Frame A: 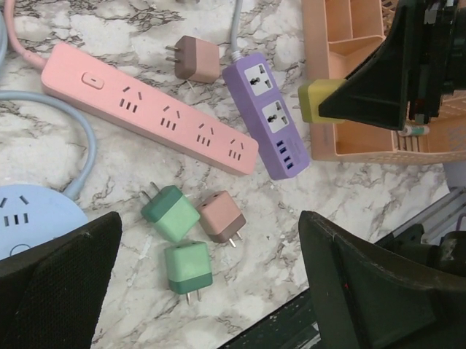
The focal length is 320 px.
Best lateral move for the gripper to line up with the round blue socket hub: left.
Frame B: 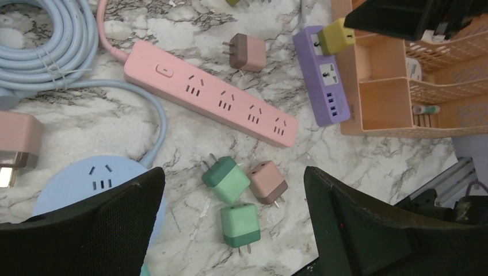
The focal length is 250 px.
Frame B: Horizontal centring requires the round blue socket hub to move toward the right.
